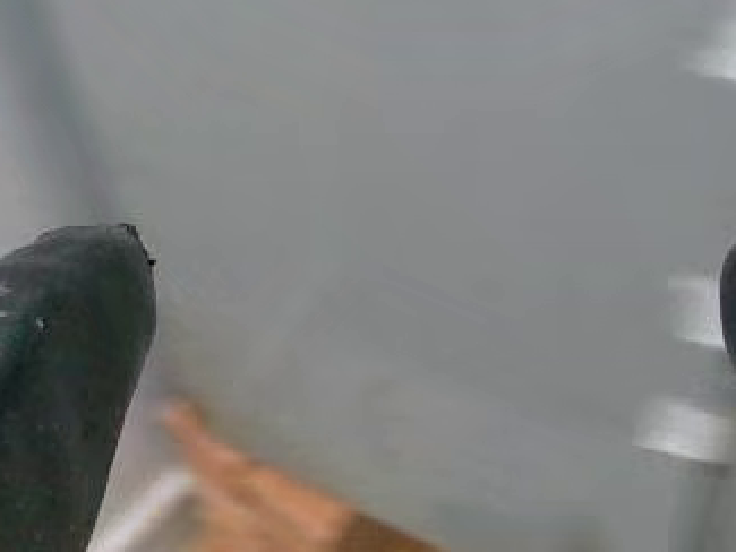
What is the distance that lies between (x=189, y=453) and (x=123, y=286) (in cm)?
75.1

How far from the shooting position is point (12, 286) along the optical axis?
0.078m

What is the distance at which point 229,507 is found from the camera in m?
0.822

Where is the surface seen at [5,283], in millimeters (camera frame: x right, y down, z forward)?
(-31, 1, 79)

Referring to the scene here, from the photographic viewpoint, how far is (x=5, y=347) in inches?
2.71

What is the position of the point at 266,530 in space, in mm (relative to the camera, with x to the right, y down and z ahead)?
(-85, 213, 790)

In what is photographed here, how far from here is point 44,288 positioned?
77 mm

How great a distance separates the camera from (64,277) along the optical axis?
80 millimetres

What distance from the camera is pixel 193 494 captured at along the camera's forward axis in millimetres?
869

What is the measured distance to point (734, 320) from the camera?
0.337 feet

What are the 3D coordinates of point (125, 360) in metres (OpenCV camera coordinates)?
(-0.024, 0.008, 0.094)

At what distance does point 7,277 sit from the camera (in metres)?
0.080

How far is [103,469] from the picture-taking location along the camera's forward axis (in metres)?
0.090
